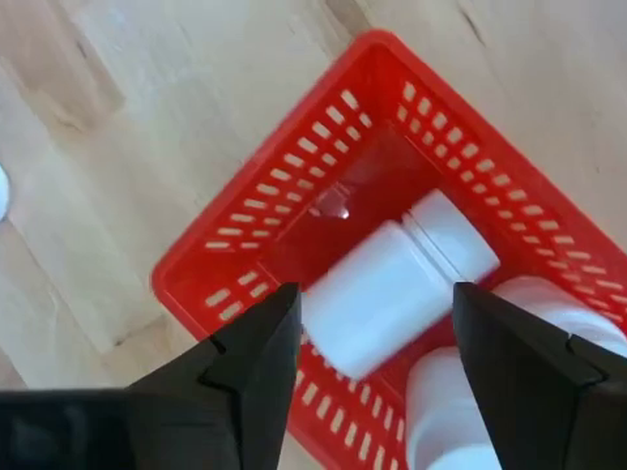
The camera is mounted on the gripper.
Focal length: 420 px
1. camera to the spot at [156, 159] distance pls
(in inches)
It's roughly 8 in from the lens.
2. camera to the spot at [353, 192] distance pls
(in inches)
It's roughly 7 in from the lens.
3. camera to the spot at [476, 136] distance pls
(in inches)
It's roughly 5 in from the lens.
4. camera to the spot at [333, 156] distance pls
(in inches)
It's roughly 7 in from the lens.
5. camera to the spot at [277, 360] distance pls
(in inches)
It's roughly 3 in from the lens.
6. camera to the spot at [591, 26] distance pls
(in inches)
It's roughly 6 in from the lens.
